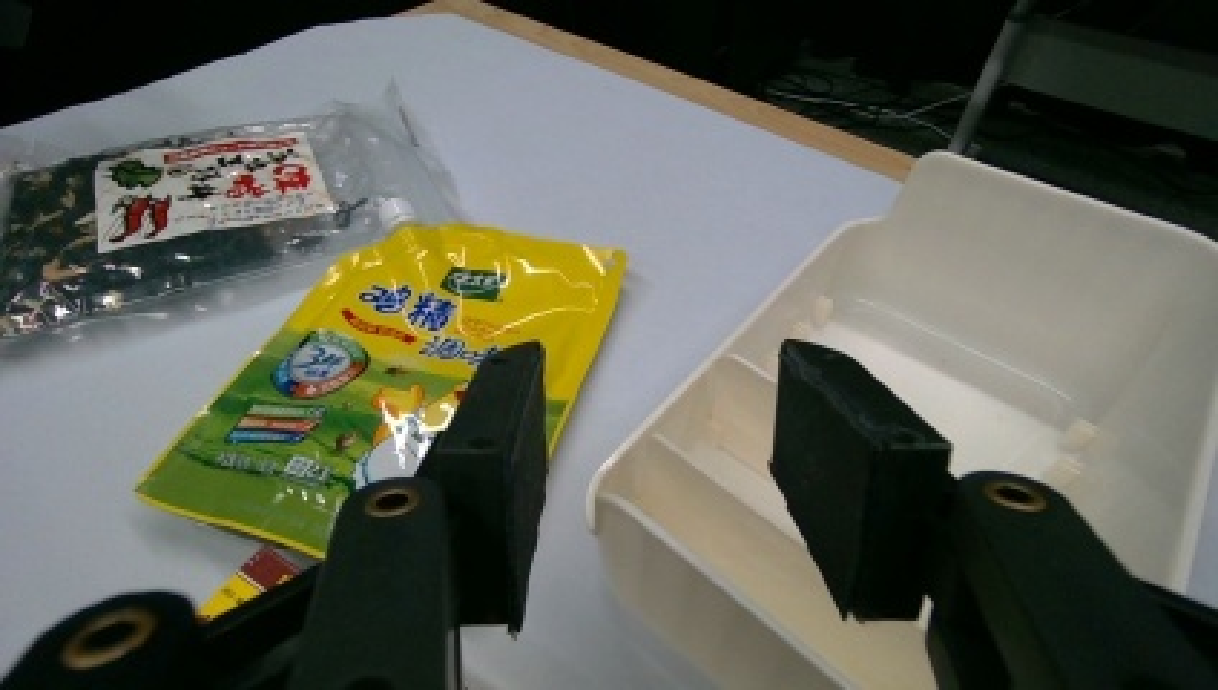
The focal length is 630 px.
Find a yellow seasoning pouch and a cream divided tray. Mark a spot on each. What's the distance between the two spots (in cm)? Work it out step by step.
Yellow seasoning pouch: at (323, 421), depth: about 26.2 cm
Cream divided tray: at (1018, 300), depth: about 28.8 cm
Difference across the image: about 31.5 cm
Depth difference = 28.8 - 26.2 = 2.6 cm
Distance = sqrt(difference across the image^2 + depth difference^2) = sqrt(31.5^2 + 2.6^2) = 31.6 cm
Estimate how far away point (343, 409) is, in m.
0.266
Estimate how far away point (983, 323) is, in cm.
30.3
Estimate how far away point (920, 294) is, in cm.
31.6
